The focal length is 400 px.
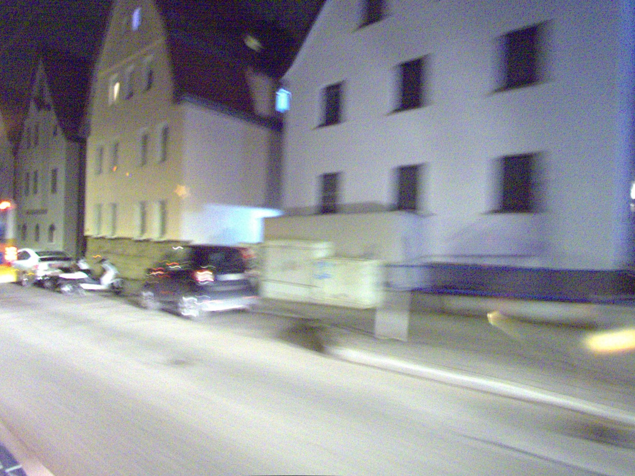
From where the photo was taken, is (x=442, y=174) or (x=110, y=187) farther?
(x=110, y=187)

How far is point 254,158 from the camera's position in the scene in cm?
1753

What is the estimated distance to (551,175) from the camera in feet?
31.6

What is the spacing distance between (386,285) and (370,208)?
3641 mm

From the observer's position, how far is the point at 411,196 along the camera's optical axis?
12.0 m

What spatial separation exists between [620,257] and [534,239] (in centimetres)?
164

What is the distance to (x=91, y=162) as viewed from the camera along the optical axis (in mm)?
20003

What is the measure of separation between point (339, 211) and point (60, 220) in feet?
63.6

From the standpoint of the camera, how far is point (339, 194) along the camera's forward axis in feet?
44.8

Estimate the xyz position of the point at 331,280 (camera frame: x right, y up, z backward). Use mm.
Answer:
(335, -1018, -9708)

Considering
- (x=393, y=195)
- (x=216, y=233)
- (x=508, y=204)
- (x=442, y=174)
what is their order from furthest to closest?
(x=216, y=233), (x=393, y=195), (x=442, y=174), (x=508, y=204)

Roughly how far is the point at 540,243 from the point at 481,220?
1458 millimetres

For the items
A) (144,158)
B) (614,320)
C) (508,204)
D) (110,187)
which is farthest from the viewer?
(110,187)

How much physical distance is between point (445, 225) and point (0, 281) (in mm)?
13298

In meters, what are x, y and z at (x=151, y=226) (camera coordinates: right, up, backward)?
(-6.89, 0.47, -16.06)

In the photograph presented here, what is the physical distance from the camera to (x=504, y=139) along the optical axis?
33.7 feet

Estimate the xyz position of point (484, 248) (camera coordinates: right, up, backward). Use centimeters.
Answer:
(431, -28, -1052)

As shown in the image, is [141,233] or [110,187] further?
[110,187]

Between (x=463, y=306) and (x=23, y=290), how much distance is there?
1449 cm

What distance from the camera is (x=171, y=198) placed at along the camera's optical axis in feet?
49.6

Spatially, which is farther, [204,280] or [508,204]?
[508,204]

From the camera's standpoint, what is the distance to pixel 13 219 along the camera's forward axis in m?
11.9

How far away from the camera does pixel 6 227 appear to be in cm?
1171
